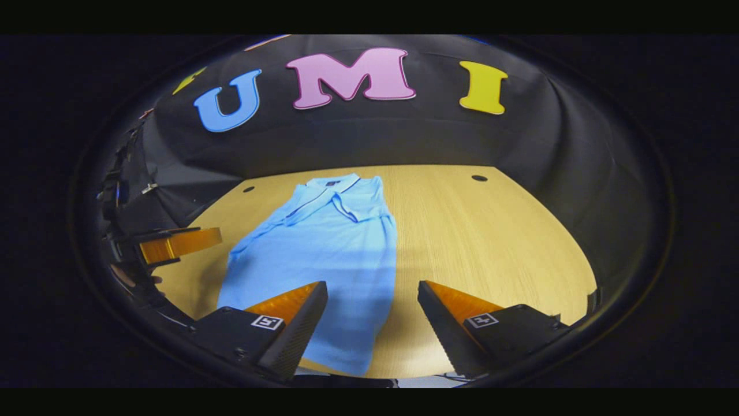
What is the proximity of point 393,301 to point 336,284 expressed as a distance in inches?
3.58

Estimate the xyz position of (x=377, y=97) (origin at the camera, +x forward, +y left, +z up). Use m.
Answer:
(0.402, -0.025, 0.439)

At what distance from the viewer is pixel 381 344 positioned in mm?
163

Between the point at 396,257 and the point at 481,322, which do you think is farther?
the point at 396,257

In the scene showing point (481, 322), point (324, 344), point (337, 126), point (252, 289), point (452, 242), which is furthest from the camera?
point (337, 126)

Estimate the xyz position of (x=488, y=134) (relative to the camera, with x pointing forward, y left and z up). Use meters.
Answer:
(0.457, -0.462, 0.384)

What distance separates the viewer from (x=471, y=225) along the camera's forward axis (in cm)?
33.1

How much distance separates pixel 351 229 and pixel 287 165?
20.55 inches

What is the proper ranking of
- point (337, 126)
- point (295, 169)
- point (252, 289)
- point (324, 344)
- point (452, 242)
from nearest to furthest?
point (324, 344) → point (252, 289) → point (452, 242) → point (337, 126) → point (295, 169)

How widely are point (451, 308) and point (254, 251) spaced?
370 mm

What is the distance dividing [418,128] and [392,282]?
0.549 metres

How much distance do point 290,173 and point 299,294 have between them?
2.321 ft

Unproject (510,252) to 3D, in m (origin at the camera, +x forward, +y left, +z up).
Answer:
(0.248, -0.276, -0.069)

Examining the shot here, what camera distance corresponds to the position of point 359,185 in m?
0.520

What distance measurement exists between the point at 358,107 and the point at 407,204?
1.277 ft

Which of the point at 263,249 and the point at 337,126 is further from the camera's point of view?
the point at 337,126

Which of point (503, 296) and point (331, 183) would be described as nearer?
point (503, 296)

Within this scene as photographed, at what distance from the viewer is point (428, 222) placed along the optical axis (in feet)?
1.174

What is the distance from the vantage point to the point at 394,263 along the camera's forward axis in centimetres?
27.7

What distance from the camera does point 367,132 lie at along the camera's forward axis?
528mm

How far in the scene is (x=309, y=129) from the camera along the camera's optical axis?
508 millimetres

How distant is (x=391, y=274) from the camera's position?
0.846 ft

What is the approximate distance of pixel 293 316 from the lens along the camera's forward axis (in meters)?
0.083
